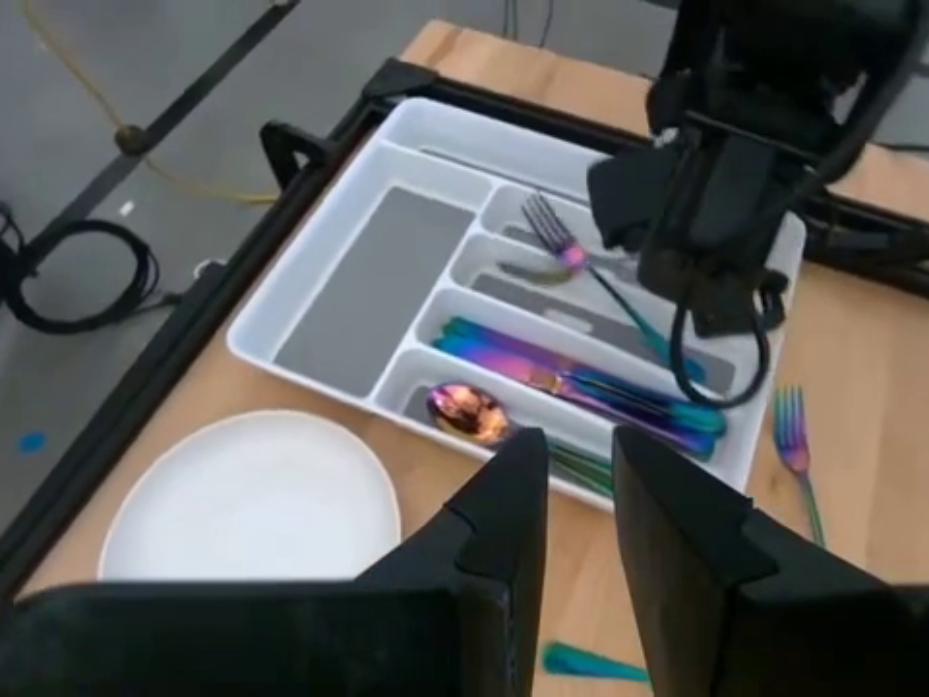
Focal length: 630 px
Compared with the fingertips, the spoon at pixel (x=465, y=407) sits off to the side by 6 cm to the left.
The spoon at pixel (x=465, y=407) has a depth from the camera of 47 cm.
